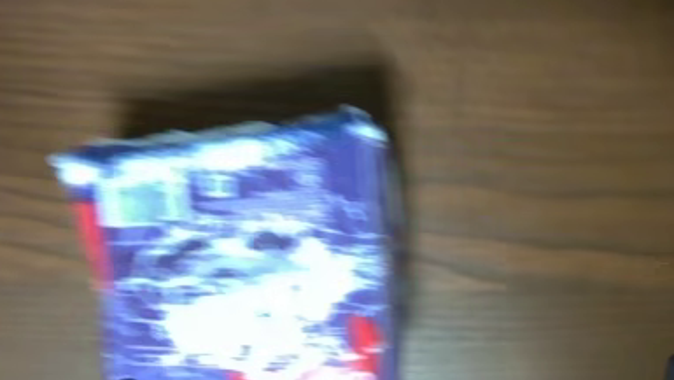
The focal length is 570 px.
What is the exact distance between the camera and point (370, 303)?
0.227 metres

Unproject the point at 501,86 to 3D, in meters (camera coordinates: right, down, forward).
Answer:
(0.077, -0.048, 0.262)

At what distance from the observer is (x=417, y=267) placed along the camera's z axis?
0.275m

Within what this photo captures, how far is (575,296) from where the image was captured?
269mm

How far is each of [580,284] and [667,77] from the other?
10.6cm

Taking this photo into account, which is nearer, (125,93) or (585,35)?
(585,35)

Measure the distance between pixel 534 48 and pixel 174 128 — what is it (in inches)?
6.83

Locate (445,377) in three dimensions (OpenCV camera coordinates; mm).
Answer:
(55, 95, 280)

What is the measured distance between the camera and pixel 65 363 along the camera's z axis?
0.978ft

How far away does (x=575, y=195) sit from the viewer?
0.865 feet

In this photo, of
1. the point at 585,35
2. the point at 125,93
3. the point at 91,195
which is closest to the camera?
the point at 91,195

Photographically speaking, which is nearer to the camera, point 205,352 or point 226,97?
point 205,352

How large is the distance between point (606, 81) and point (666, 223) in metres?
0.075

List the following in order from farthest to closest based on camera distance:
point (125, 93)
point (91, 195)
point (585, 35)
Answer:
point (125, 93), point (585, 35), point (91, 195)

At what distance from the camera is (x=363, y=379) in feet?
0.755

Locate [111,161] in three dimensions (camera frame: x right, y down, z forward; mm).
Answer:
(-84, -10, 223)

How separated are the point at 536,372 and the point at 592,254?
0.215ft

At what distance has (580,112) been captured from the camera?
0.259m

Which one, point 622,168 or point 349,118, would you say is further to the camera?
point 622,168

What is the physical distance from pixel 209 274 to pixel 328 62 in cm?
11.2

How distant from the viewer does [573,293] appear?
0.883 feet

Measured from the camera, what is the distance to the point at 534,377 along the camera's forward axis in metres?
0.276
